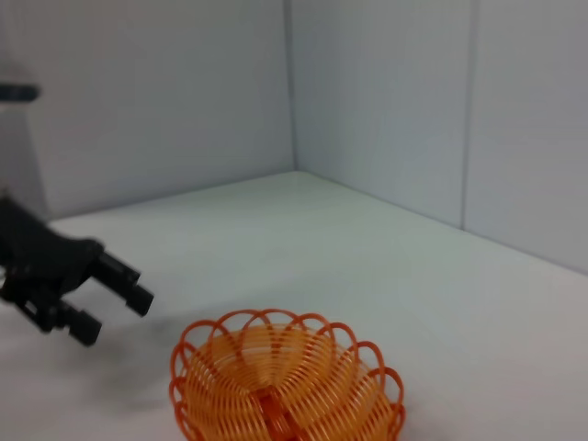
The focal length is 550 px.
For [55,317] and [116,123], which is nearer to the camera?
[55,317]

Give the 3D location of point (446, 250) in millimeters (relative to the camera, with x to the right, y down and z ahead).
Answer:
(156, 30, 596)

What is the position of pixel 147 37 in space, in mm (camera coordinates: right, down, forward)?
(-223, -270, 821)

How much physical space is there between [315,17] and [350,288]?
48.0cm

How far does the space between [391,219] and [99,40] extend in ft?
1.58

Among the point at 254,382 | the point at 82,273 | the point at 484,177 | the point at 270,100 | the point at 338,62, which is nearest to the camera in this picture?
the point at 254,382

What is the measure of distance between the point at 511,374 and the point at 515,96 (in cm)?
28.3

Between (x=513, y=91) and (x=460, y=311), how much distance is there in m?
0.23

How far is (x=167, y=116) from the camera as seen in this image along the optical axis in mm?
863

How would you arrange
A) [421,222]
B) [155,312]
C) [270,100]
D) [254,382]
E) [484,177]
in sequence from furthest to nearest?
[270,100] > [421,222] > [484,177] > [155,312] > [254,382]

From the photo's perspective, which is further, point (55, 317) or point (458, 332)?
point (458, 332)

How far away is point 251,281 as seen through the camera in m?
0.56

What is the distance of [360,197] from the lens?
2.606 ft

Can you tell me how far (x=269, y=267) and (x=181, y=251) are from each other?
0.422ft

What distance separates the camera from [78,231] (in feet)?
2.51

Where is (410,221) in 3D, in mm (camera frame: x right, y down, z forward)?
(136, 0, 688)

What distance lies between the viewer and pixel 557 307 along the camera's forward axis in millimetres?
466

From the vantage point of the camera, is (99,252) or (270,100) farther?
(270,100)

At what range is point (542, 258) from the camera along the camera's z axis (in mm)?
555

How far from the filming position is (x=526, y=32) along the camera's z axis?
1.709 feet

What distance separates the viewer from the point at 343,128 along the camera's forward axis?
824 millimetres

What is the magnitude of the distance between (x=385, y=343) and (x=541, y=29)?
31.6 centimetres

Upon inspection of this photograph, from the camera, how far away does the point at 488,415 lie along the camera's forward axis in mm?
350
